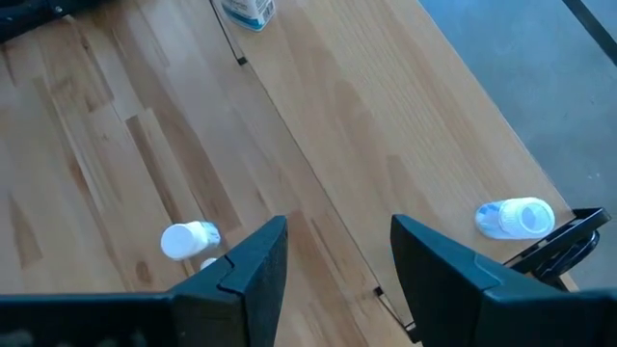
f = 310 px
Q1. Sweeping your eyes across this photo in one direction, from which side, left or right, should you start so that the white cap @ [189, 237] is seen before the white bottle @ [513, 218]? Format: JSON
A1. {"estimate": "left"}

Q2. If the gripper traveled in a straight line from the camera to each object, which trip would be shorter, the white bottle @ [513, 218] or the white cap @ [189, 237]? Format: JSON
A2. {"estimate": "the white bottle"}

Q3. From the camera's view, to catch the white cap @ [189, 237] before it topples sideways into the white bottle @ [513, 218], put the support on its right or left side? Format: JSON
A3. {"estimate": "right"}

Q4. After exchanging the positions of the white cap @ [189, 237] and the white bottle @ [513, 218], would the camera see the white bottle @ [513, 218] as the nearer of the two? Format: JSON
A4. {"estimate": "no"}

